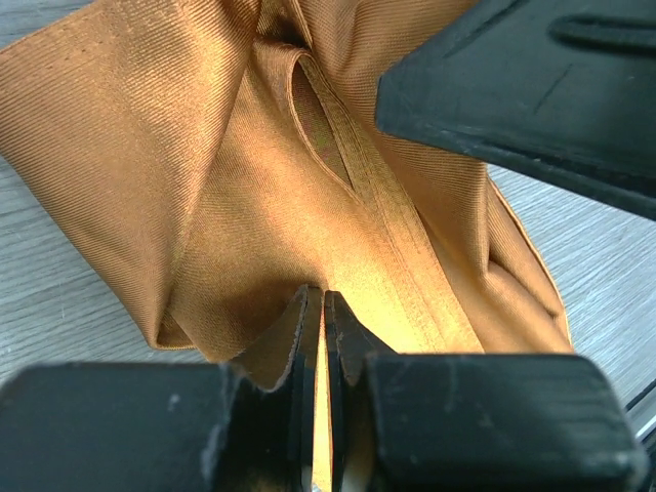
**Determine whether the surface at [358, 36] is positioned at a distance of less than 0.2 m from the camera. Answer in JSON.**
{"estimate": true}

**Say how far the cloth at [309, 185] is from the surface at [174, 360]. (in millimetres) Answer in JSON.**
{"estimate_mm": 77}

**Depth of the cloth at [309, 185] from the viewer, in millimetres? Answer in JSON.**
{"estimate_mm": 146}

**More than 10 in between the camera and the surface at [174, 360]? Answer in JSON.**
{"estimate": false}

